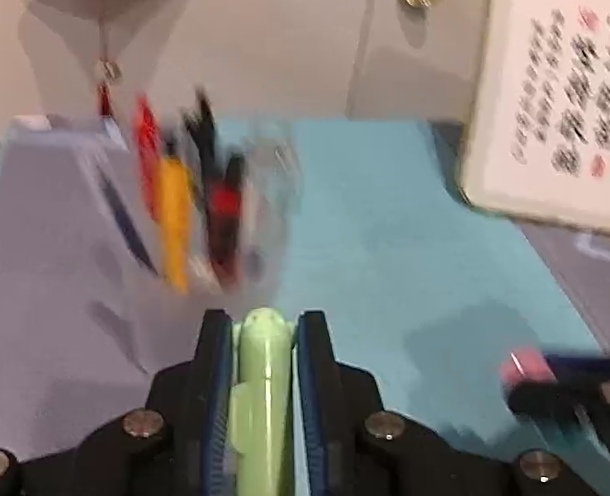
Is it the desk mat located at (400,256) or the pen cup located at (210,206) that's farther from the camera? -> the desk mat
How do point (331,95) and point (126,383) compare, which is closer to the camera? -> point (126,383)
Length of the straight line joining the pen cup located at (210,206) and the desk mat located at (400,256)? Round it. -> 18 centimeters
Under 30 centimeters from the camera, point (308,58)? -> no
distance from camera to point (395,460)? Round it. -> 7 centimeters
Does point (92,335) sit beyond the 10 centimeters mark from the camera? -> yes
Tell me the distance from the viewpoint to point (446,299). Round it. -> 34 centimeters
